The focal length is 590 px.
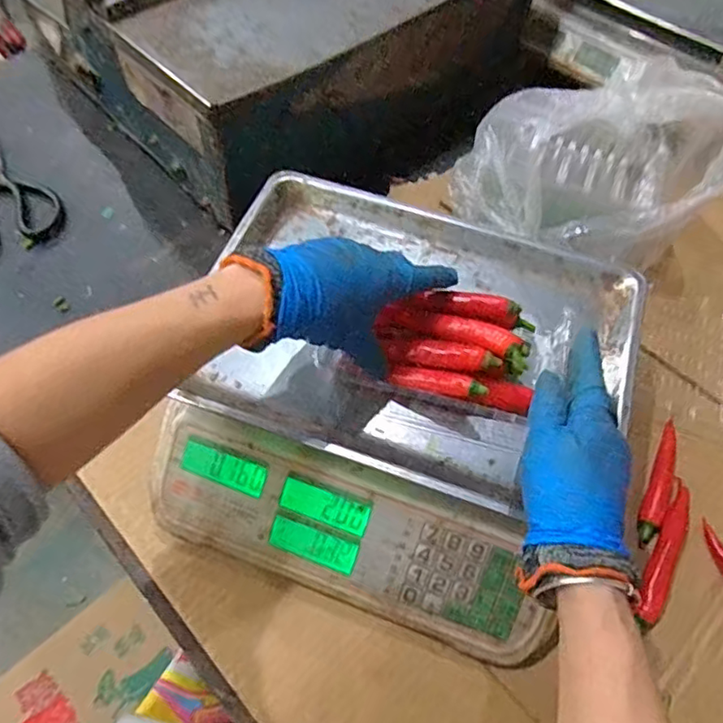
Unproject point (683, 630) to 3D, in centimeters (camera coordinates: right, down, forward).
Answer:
(25.4, 21.2, 46.6)

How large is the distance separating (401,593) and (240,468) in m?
0.154

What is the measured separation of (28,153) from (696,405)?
30.82 inches

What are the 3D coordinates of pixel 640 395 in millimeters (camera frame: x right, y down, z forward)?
(269, 33, 570)

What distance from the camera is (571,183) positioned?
61.6 centimetres

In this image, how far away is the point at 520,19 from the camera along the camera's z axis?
0.716 m

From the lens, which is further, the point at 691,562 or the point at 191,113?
the point at 191,113

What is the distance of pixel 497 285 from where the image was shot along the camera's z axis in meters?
0.507

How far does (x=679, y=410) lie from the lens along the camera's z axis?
558 millimetres

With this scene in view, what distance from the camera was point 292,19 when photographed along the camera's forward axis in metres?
0.592

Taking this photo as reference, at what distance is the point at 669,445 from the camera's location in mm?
542

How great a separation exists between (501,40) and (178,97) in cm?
40.5

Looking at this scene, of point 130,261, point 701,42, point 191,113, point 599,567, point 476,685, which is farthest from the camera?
point 701,42

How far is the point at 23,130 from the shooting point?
718 mm

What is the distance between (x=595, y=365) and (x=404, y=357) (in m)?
0.131

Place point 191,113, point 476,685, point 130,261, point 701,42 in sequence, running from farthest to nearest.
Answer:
point 701,42 > point 130,261 > point 191,113 > point 476,685

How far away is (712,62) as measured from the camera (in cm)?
70.6

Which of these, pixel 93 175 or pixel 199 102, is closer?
pixel 199 102

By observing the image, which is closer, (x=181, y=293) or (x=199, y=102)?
(x=181, y=293)

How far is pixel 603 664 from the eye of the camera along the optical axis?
300mm

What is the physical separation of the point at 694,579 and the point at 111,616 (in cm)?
113.5

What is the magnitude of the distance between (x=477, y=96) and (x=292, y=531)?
59.0cm

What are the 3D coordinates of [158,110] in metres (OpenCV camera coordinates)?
(-0.205, -0.254, 0.597)
